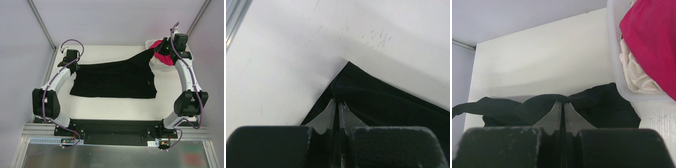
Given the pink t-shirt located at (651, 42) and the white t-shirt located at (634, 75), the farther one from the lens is the white t-shirt.
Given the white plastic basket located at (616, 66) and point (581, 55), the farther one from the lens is point (581, 55).
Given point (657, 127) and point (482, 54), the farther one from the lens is point (482, 54).
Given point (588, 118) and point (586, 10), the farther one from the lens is point (586, 10).
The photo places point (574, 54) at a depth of 0.464 metres.
